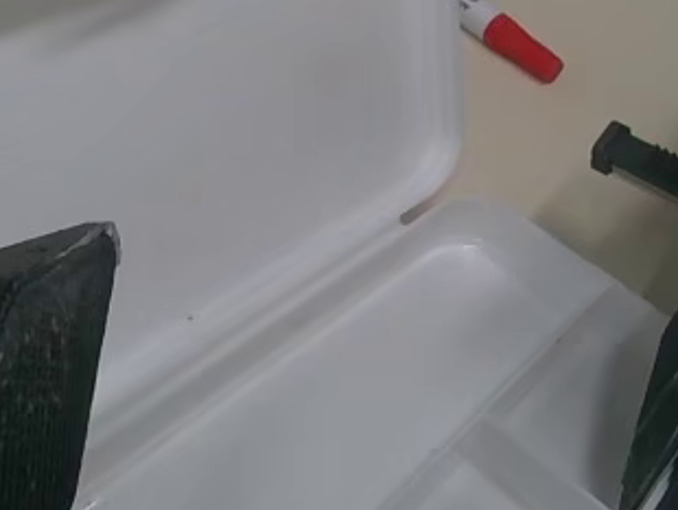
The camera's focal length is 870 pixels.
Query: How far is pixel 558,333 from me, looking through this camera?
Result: It's 0.23 m away.
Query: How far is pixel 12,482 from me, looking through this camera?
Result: It's 0.07 m away.
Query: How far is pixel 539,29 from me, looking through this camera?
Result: It's 0.36 m away.
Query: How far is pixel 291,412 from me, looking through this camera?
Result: It's 0.20 m away.
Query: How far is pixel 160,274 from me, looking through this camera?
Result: It's 0.19 m away.
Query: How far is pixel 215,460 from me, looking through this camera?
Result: It's 0.19 m away.
